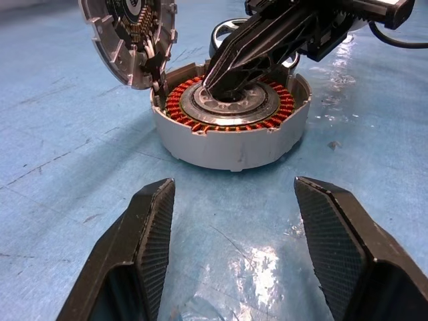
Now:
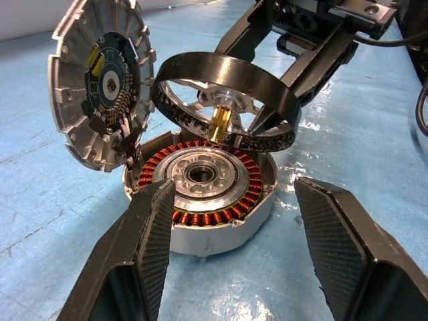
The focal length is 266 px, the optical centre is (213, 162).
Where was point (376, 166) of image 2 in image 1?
[410, 103]
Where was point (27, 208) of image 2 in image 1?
[53, 137]
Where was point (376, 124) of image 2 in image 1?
[408, 69]
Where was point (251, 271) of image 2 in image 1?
[286, 187]
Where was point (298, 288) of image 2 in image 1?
hidden
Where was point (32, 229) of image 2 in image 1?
[60, 153]
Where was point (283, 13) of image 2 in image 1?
out of view
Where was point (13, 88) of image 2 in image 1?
[30, 44]
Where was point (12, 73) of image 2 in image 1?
[29, 33]
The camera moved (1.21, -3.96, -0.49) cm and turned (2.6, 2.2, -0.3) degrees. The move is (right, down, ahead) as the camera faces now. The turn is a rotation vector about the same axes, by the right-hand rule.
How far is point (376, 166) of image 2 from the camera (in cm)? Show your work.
In image 1: (410, 103)
Lens distortion: small
Corrected for the turn = (410, 103) rotated by (-2.6, -2.2, 0.3) degrees = (393, 118)
Parallax in y = 118 - 166 = -48 px
Pixels from centre = 118 - 162 = -44 px
Depth = (focal length * move down - pixels from centre * move ahead) / parallax = (266 * (-3.96) - (-44) * (-0.49)) / (-48) = (-1053.36 - 21.56) / (-48) = -1074.92 / (-48) = 22.4 cm
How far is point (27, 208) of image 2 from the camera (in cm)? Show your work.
In image 1: (53, 137)
Lens distortion: small
Corrected for the turn = (53, 137) rotated by (-2.6, -2.2, 0.3) degrees = (39, 148)
Parallax in y = 148 - 208 = -60 px
Pixels from centre = 148 - 162 = -14 px
Depth = (focal length * move down - pixels from centre * move ahead) / parallax = (266 * (-3.96) - (-14) * (-0.49)) / (-60) = (-1053.36 - 6.86) / (-60) = -1060.22 / (-60) = 17.7 cm
